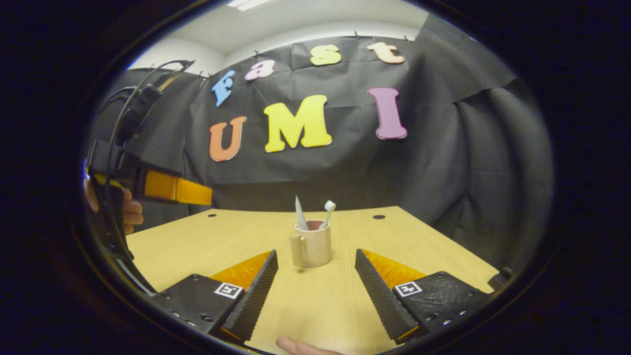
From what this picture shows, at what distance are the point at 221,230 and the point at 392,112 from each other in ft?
3.088

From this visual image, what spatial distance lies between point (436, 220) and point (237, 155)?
3.830 ft

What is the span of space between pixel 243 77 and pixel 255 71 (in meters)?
0.103

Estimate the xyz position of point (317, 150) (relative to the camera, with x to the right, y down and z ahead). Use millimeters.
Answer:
(0, -168, 727)

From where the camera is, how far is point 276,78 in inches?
29.76

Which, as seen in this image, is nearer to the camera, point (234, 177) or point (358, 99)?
point (358, 99)

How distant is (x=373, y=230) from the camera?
482mm

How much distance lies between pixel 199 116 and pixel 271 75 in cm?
68.3

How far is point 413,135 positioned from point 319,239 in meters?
0.662

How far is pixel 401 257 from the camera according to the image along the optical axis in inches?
11.36

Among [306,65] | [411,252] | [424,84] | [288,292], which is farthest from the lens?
[306,65]

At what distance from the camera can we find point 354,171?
2.322 feet

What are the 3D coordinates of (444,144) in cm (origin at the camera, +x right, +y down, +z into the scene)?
(62.3, -20.9, 56.9)

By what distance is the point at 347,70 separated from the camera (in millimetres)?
673

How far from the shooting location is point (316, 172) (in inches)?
29.06

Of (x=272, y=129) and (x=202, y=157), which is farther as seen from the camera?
(x=202, y=157)

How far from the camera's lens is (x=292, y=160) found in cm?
75.3

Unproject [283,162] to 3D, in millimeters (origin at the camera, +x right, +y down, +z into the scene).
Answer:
(-171, -109, 763)

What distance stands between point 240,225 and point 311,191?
379 millimetres

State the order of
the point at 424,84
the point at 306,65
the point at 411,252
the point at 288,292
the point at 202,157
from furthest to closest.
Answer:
the point at 202,157 → the point at 306,65 → the point at 424,84 → the point at 411,252 → the point at 288,292

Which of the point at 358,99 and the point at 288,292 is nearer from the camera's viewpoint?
the point at 288,292

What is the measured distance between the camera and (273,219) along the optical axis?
0.685 meters

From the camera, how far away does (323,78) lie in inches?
27.91
